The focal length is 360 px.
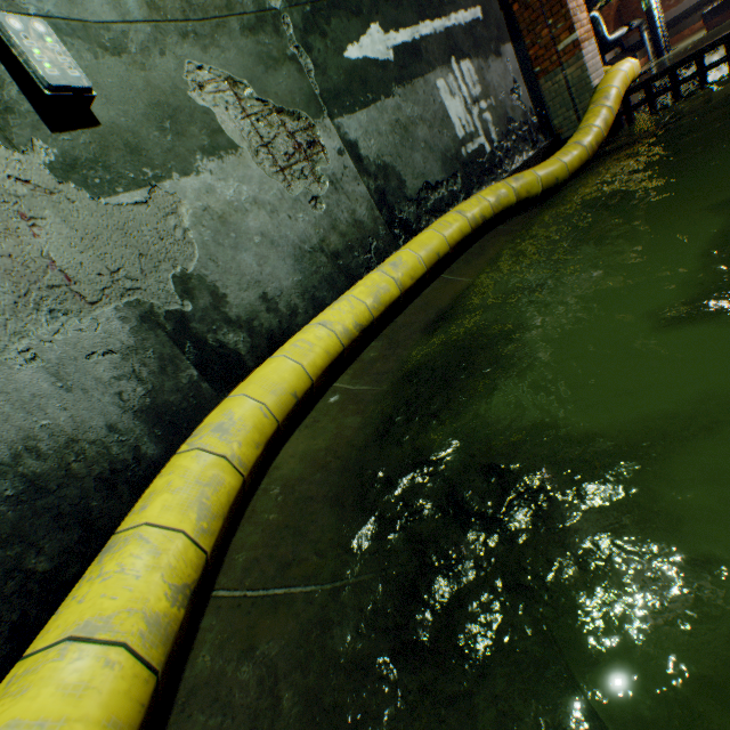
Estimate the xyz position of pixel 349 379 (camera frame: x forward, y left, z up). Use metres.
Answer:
(2.96, 0.12, -0.12)

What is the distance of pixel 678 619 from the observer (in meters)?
1.01

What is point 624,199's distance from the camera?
4000 millimetres

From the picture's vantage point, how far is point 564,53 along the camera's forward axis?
576cm

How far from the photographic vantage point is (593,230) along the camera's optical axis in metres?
3.72

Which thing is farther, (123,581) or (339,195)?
(339,195)

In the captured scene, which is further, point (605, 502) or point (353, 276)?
point (353, 276)

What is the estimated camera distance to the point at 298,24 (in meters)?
3.47

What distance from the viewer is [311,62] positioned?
3.59 m

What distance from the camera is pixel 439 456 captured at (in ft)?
6.28

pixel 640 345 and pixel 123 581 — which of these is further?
pixel 640 345

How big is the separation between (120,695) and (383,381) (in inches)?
85.5

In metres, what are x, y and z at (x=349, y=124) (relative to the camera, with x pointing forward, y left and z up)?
(3.87, 0.16, 2.54)

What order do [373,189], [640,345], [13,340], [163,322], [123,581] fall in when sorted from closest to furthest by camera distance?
[123,581], [13,340], [640,345], [163,322], [373,189]

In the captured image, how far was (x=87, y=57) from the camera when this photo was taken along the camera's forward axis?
231 centimetres

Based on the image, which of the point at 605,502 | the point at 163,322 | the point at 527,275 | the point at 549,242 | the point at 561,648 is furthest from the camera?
the point at 549,242

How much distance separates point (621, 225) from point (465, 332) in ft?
6.47

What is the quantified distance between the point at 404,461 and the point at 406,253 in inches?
93.4

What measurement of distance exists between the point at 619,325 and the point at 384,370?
1.61 m

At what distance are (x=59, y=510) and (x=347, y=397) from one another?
5.68ft

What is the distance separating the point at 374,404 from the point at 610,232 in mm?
2860

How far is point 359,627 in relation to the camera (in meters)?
1.31

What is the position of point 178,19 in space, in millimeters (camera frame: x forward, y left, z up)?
(2760, 1410, 2609)
